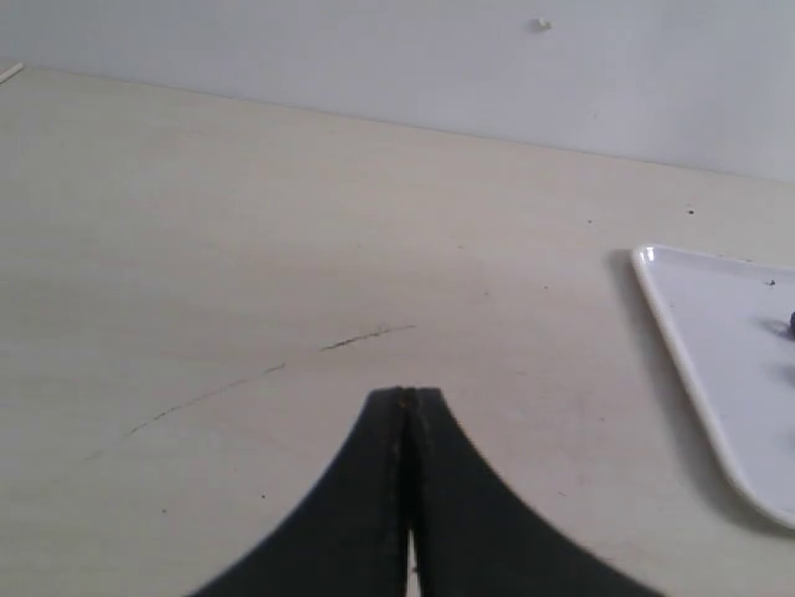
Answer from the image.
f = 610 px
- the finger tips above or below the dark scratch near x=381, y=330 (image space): below
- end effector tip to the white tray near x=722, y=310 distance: 434 mm
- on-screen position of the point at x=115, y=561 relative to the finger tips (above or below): below
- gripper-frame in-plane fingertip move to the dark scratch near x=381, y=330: left: 11 mm, down: 102 mm
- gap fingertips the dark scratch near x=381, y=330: 274 mm
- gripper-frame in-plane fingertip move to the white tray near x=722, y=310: right: 249 mm, down: 123 mm
